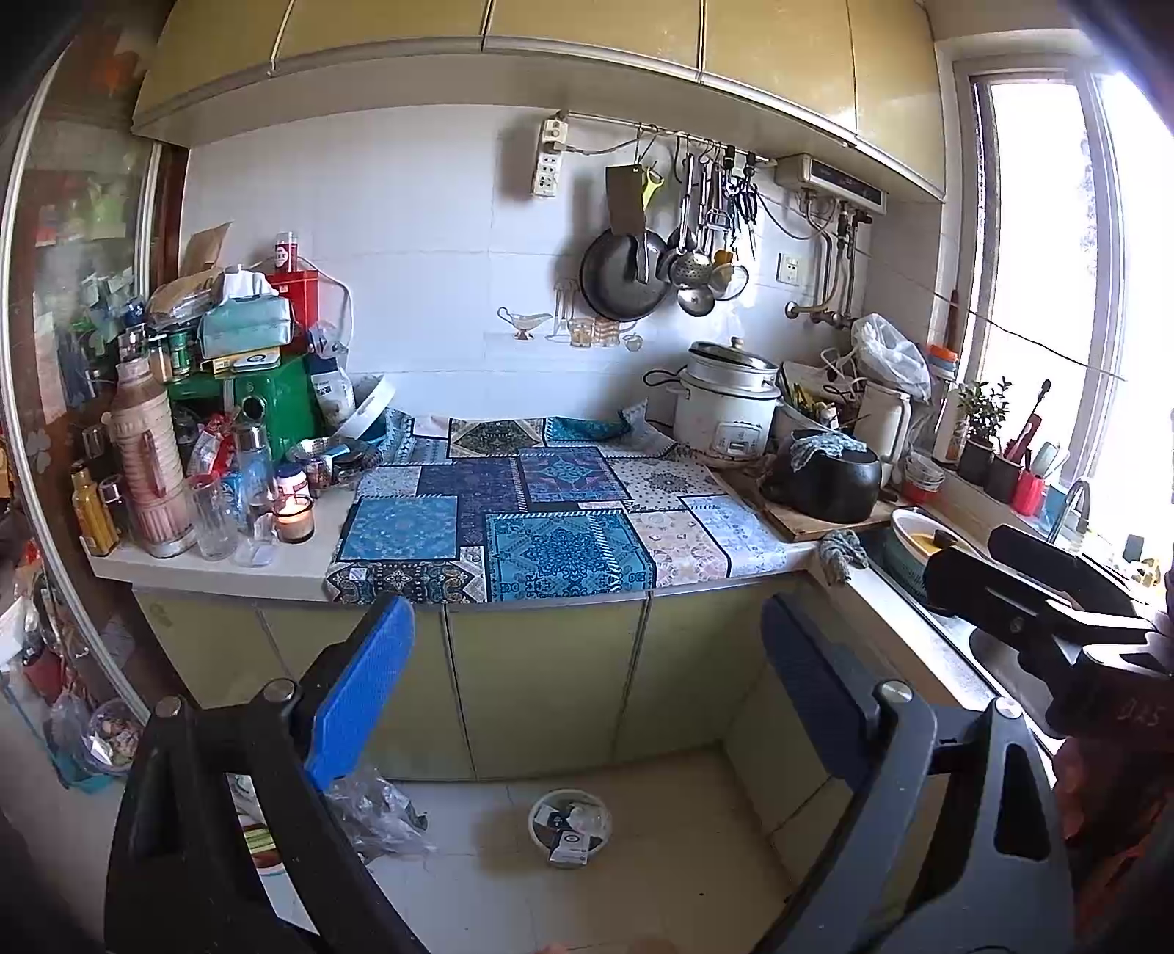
- Which side of the image, left or right, is farther from the lit candle?
- Right.
- If you stood in front of the camera, facing it, which way, right or left, would you turn your head to look straight at the lit candle?
- Right.
